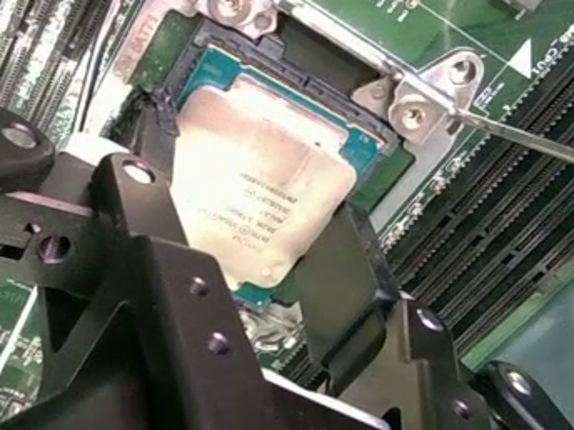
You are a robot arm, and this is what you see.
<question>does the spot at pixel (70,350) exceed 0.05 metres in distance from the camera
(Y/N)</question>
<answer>Y</answer>
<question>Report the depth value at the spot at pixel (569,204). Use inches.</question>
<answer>6.6 inches from the camera.</answer>
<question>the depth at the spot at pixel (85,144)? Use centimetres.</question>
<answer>The depth is 12.1 centimetres.</answer>
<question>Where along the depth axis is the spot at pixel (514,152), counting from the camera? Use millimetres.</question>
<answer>Estimated at 158 millimetres.</answer>
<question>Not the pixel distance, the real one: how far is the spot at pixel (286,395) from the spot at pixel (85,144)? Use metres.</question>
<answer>0.062 metres or so.</answer>
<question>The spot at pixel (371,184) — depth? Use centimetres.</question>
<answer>16.1 centimetres from the camera.</answer>
